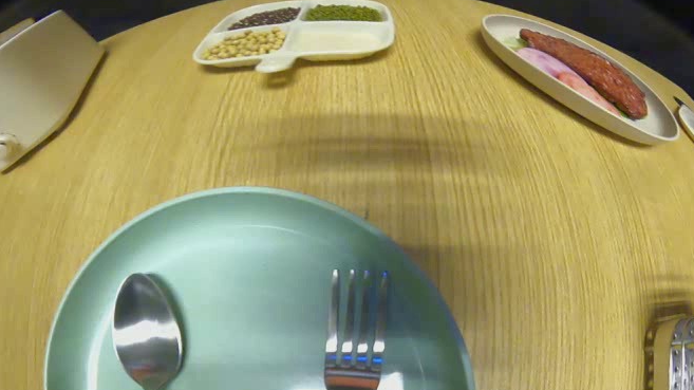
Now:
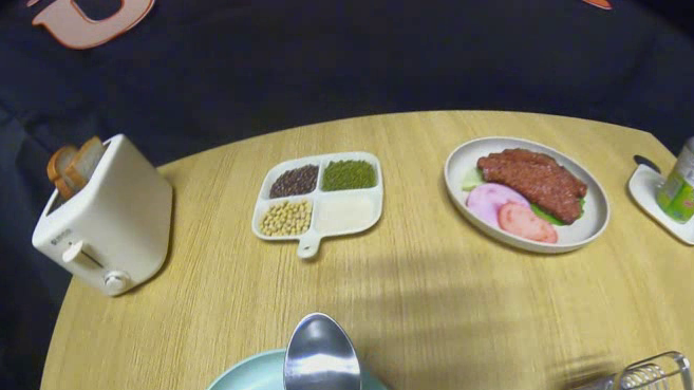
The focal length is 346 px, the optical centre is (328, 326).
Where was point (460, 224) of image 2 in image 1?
[503, 76]
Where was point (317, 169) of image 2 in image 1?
[299, 9]
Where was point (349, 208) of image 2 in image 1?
[342, 37]
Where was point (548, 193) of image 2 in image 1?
[610, 82]
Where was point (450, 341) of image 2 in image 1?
[510, 212]
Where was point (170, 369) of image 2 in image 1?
[45, 255]
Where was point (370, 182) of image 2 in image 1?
[374, 18]
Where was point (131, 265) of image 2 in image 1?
[23, 128]
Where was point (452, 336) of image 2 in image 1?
[513, 204]
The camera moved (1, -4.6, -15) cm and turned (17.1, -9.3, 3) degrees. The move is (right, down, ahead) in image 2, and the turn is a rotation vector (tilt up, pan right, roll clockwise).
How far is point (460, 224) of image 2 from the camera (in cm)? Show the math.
In image 1: (503, 76)
Lens distortion: too large to triangulate
Depth by eye ~ 36.3 cm
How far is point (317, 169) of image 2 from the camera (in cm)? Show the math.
In image 1: (299, 9)
Lens distortion: too large to triangulate
Depth by eye ~ 45.3 cm
